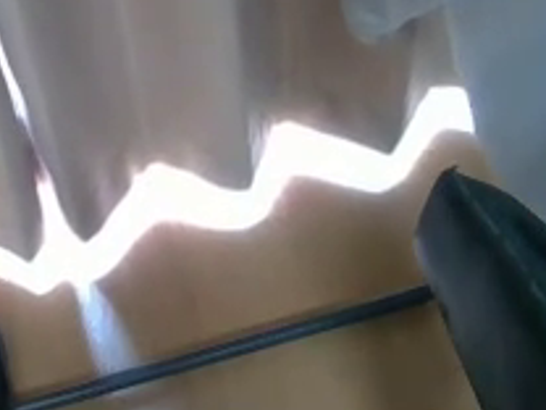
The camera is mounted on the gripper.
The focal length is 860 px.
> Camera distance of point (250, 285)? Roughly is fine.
roughly 93 cm
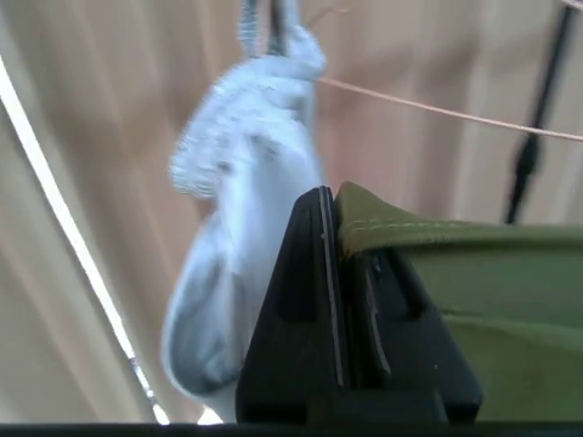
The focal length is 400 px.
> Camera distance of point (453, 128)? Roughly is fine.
roughly 79 cm
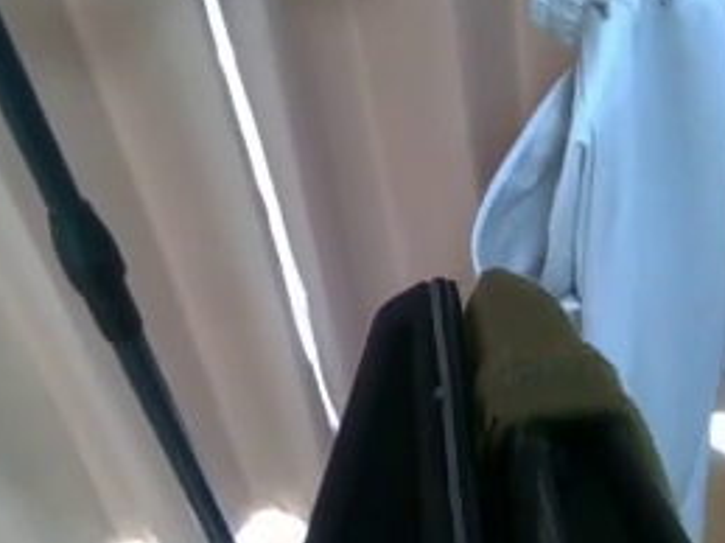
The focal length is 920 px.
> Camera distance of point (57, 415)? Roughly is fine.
roughly 103 cm
